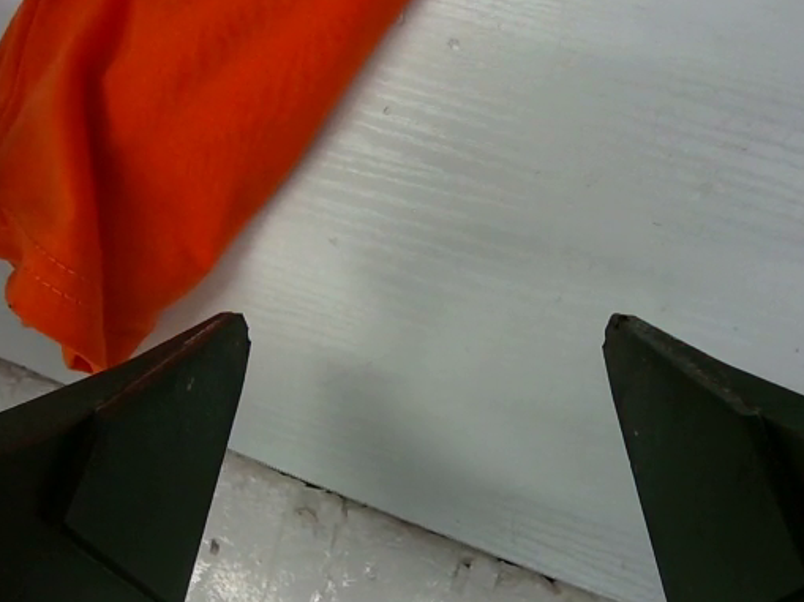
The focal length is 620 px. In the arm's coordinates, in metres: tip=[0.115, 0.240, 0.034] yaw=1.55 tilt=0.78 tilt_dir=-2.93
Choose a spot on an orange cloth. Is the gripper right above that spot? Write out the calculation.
Orange cloth: pixel (204, 7)
Going straight down, the gripper lands at: (451, 300)
Gap right in the picture ≈ -0.071 m
Gap up in the picture ≈ 0.087 m
Picture right, in the arm's axes = (cos(yaw), sin(yaw)) = (cos(1.55), sin(1.55)) = (0.021, 1.000)
Picture up, in the arm's axes = (-sin(yaw), cos(yaw)) = (-1.000, 0.021)
Move = gap right * picture right + gap up * picture up = -0.071 * (0.021, 1.000) + 0.087 * (-1.000, 0.021) = (-0.088, -0.069) m
Target = tip + move = (0.115, 0.240) + (-0.088, -0.069) = (0.027, 0.171) m
Length of the move = sqrt((-0.088)^2 + (-0.069)^2) = 0.112 m
Lined up (within 0.02 m)? 0.112 >= 0.02, so no
